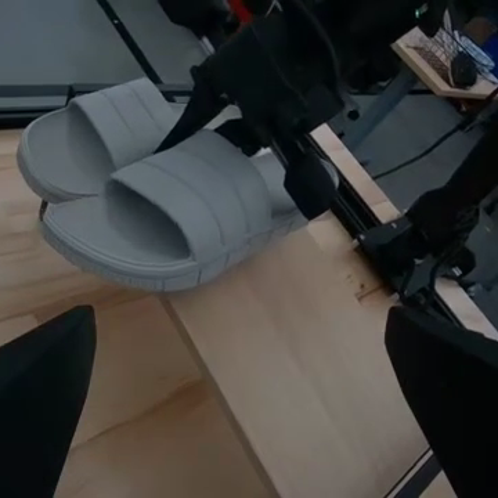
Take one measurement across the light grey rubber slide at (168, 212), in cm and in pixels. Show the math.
Actual size ≈ 9.4 cm
Edge pixels: (143, 159), (200, 282)
Size in pixels = √((200 - 143)² + (282 - 159)²) = 136 px
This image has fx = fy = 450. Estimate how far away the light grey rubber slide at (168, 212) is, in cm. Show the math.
Depth = focal length · actual size / size in pixels = 450 · 9.4 / 136 = 31.1 cm
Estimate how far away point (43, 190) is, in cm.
33.0
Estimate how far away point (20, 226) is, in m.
0.502
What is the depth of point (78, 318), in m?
0.097
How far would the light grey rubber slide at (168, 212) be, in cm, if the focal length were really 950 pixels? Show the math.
Depth = focal length · actual size / size in pixels = 950 · 9.4 / 136 = 65.7 cm
